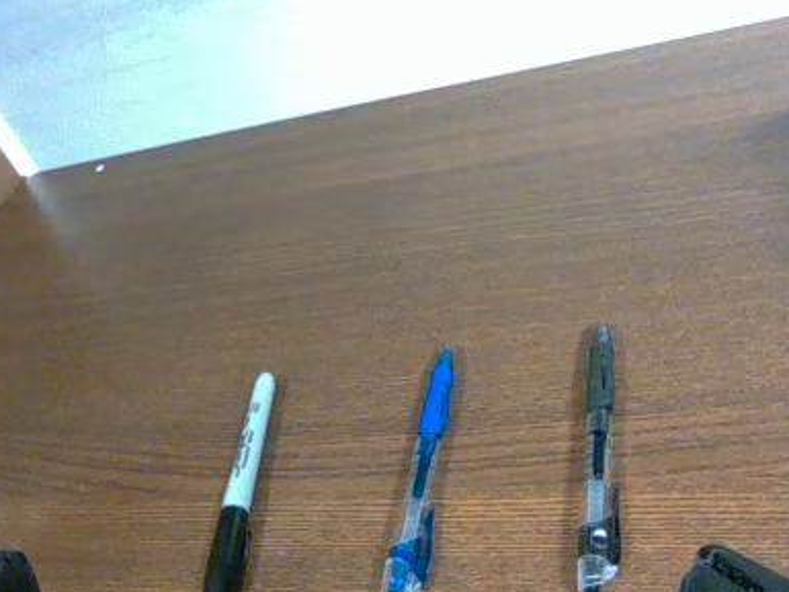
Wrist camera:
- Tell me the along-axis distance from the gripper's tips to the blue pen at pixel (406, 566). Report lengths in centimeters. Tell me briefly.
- Looks like 11.9 centimetres.
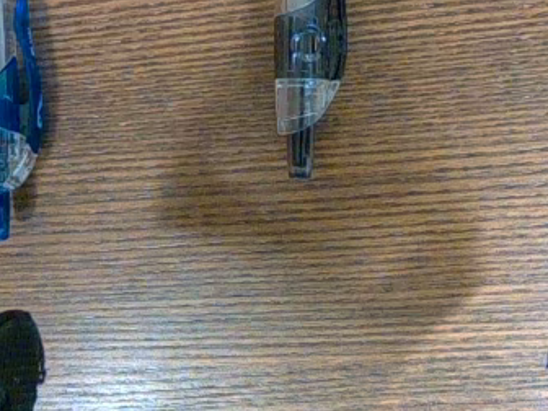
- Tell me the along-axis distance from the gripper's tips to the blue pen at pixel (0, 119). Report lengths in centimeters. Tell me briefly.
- Looks like 3.5 centimetres.
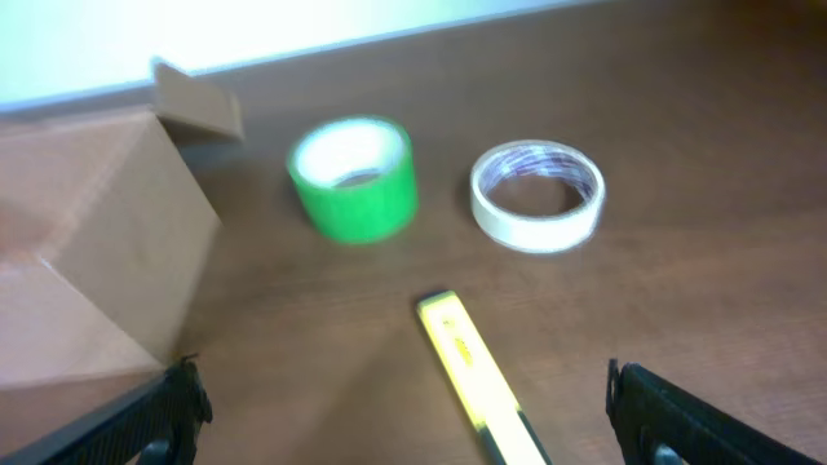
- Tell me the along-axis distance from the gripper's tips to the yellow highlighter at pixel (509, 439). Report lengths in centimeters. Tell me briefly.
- Looks like 6.4 centimetres.
